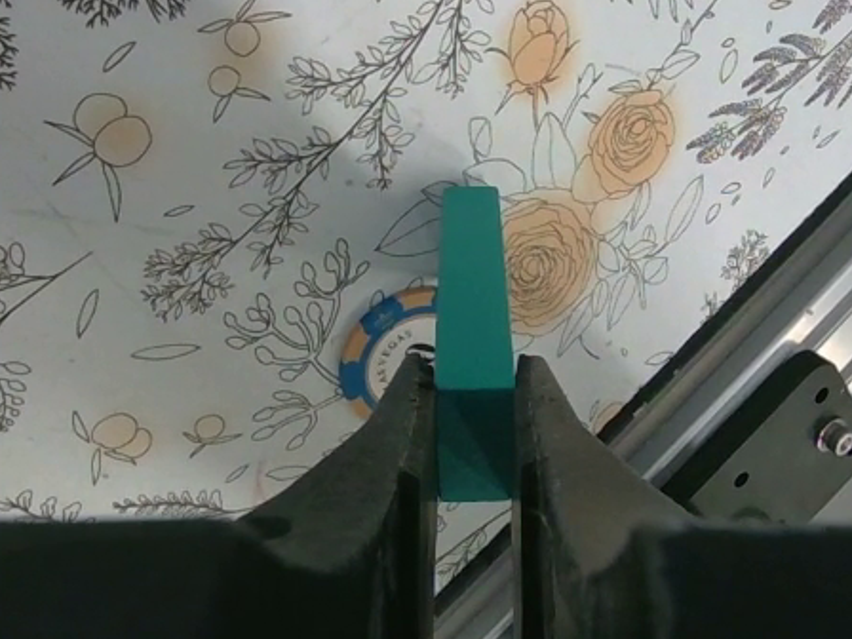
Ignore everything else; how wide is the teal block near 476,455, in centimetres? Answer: 1.3 cm
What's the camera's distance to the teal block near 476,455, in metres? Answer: 0.135 m
